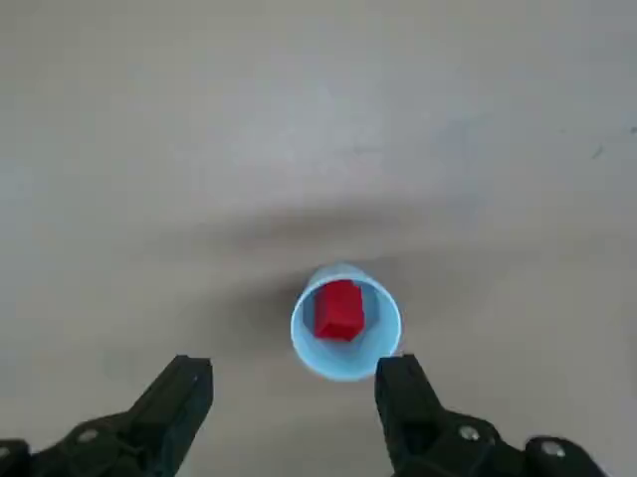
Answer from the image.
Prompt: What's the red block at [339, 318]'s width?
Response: 0.039 m wide.

